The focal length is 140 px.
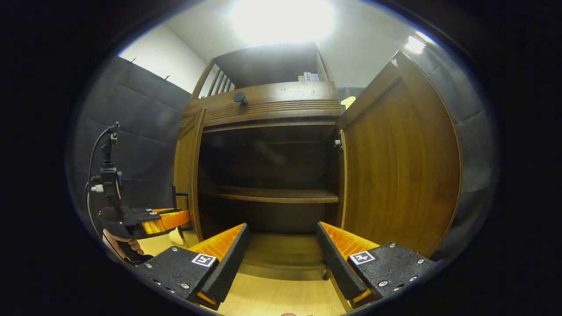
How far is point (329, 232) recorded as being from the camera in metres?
0.115

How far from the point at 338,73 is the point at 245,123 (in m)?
1.314

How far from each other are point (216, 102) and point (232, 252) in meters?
0.484

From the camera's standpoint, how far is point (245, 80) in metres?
0.758

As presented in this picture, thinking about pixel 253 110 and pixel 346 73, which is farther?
pixel 346 73

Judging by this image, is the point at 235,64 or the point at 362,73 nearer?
the point at 235,64

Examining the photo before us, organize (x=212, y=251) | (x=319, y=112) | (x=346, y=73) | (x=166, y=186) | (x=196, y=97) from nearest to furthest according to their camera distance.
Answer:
1. (x=212, y=251)
2. (x=319, y=112)
3. (x=196, y=97)
4. (x=166, y=186)
5. (x=346, y=73)

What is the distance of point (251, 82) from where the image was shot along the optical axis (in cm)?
78.4

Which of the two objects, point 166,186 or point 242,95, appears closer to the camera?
point 242,95

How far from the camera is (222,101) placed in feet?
1.322

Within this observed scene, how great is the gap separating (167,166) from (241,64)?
998 millimetres

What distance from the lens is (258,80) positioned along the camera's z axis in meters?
0.767

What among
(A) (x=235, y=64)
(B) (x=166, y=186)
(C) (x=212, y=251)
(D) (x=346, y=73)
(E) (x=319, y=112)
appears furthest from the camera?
(D) (x=346, y=73)

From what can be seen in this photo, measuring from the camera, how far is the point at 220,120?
391 millimetres

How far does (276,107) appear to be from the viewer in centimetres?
36.9

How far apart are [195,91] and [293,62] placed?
0.538 metres

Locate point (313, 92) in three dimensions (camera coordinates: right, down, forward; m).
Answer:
(0.091, -0.227, 0.360)

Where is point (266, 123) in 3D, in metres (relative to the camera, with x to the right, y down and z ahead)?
(-0.042, -0.119, 0.371)

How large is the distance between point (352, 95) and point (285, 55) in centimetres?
77.4

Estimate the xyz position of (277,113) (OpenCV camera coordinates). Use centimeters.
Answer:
(-1.3, -14.7, 36.5)

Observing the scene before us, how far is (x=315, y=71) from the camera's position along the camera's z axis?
2.107 ft

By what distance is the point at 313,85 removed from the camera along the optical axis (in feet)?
1.197

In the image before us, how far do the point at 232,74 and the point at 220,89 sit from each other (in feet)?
0.489
